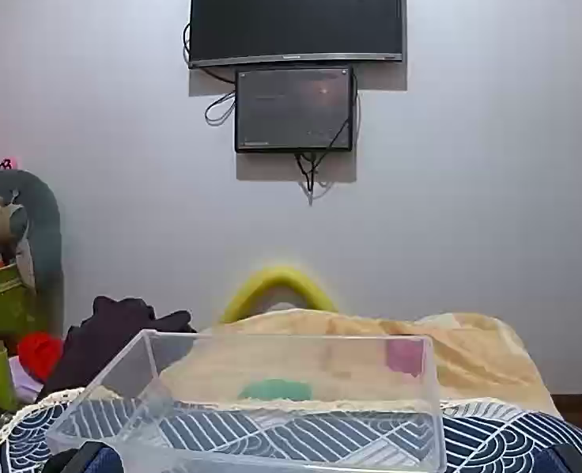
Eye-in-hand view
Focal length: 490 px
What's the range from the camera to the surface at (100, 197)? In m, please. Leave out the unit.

1.80

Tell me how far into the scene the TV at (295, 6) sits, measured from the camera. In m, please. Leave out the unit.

1.55

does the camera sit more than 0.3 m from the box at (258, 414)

Yes.

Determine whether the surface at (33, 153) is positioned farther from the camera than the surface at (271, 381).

Yes.

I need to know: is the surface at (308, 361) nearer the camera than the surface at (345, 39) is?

Yes.

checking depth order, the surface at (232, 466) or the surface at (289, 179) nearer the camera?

surface at (232, 466)

